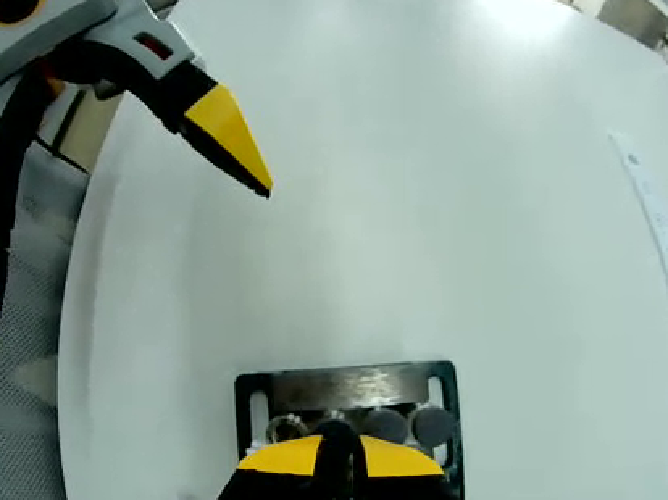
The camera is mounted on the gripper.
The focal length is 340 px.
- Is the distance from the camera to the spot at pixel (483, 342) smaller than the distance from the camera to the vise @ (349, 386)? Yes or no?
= No
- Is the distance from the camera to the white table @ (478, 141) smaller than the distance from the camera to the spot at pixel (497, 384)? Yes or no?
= No
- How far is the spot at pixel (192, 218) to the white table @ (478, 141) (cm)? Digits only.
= 25.1
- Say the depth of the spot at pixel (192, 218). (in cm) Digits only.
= 24.6
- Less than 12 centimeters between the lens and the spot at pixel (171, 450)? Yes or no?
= No
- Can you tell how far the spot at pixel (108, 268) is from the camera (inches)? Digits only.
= 9.0
